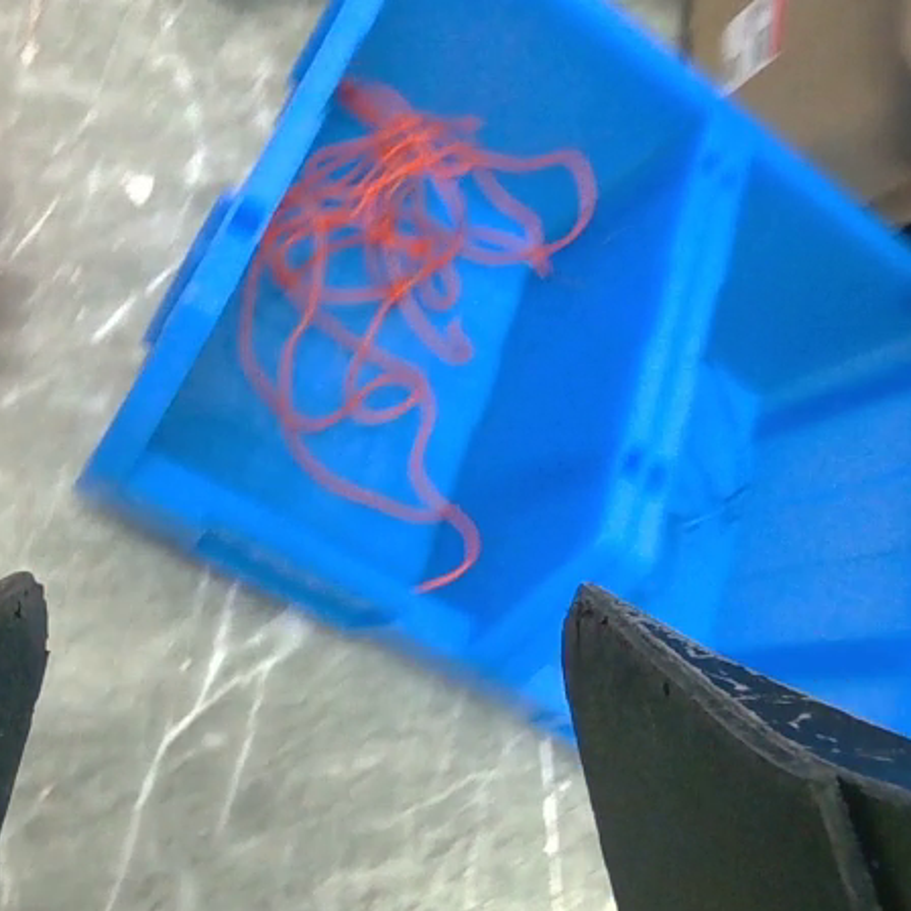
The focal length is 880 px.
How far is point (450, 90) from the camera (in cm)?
37.1
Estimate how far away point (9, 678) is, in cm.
13.1
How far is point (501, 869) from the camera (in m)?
0.35
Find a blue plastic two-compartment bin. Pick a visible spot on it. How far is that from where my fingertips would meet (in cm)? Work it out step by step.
Where the fingertips would meet: at (303, 597), depth ≈ 14.9 cm
Blue plastic two-compartment bin: at (763, 458), depth ≈ 44.5 cm
Ahead = object depth - fingertip depth = 44.5 - 14.9 = 29.6 cm
Right of the fingertips ≈ 22.2 cm
Down from the fingertips ≈ -3.5 cm
Total distance = √(ahead² + right² + down²) = √(29.6² + 22.2² + (-3.5)²) = 37.2 cm
